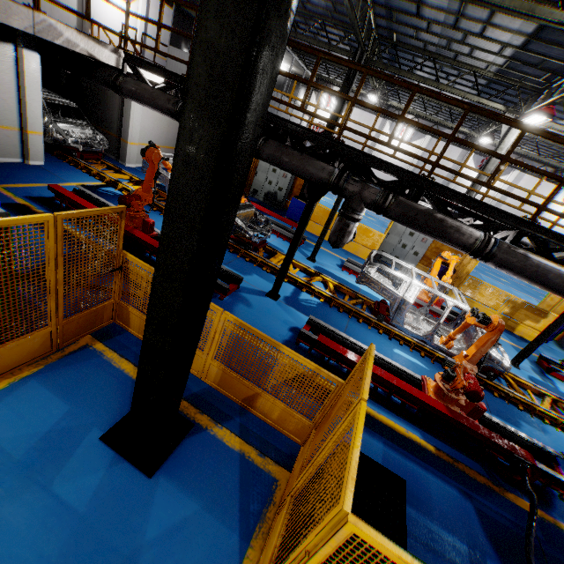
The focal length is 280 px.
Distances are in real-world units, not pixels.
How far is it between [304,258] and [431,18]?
996cm

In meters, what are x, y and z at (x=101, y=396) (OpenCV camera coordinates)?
(-2.56, 1.62, 4.01)

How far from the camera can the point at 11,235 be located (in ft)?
10.0

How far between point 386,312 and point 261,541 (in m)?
7.41

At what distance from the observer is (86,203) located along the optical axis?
24.1ft

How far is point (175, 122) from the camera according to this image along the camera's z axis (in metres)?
14.4

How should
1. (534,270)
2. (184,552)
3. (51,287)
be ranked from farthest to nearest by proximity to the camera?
(534,270), (51,287), (184,552)

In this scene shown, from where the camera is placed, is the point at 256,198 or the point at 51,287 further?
the point at 256,198

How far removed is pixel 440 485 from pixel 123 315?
20.4 feet

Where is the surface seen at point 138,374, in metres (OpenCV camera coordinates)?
(-1.58, 1.02, 3.11)

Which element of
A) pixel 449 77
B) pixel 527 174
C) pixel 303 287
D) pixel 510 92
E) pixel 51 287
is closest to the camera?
pixel 51 287

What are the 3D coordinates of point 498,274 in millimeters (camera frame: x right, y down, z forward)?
(18616, -645, 24266)

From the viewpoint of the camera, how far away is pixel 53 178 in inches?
364

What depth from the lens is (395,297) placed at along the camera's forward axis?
775cm

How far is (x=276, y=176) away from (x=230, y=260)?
861cm

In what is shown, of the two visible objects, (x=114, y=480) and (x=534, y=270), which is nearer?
(x=114, y=480)

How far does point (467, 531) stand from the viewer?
13.9 feet

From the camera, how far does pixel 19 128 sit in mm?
8945

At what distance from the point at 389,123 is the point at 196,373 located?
98.6 feet

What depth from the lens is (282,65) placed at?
17.7 metres

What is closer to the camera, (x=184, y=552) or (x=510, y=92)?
(x=184, y=552)

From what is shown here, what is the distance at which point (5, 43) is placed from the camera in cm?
779

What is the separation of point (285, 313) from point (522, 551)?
579 cm
